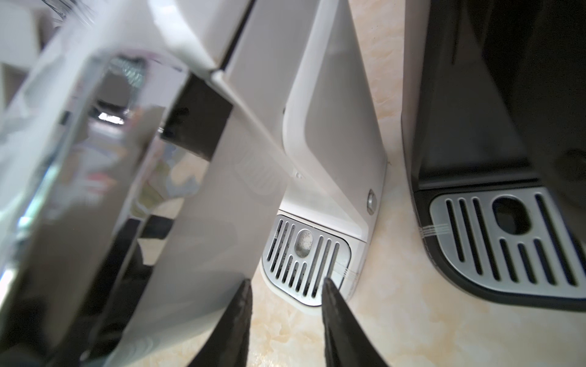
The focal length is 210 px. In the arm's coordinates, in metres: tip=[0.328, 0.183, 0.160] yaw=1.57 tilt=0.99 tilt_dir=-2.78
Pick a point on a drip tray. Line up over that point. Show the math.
Drip tray: at (304, 257)
Going straight down, the gripper lands at: (349, 287)
Error right in the image ~ -0.044 m
Error up in the image ~ 0.026 m
Image right, in the arm's axes = (cos(yaw), sin(yaw)) = (cos(1.57), sin(1.57)) = (0.001, 1.000)
Image up, in the arm's axes = (-sin(yaw), cos(yaw)) = (-1.000, 0.001)
Move = error right * image right + error up * image up = -0.044 * (0.001, 1.000) + 0.026 * (-1.000, 0.001) = (-0.026, -0.044) m
Target = tip + move = (0.328, 0.183) + (-0.026, -0.044) = (0.302, 0.139) m
Length of the move = sqrt((-0.026)**2 + (-0.044)**2) = 0.051 m
Lined up to begin with (within 0.02 m)? 0.051 >= 0.02, so no
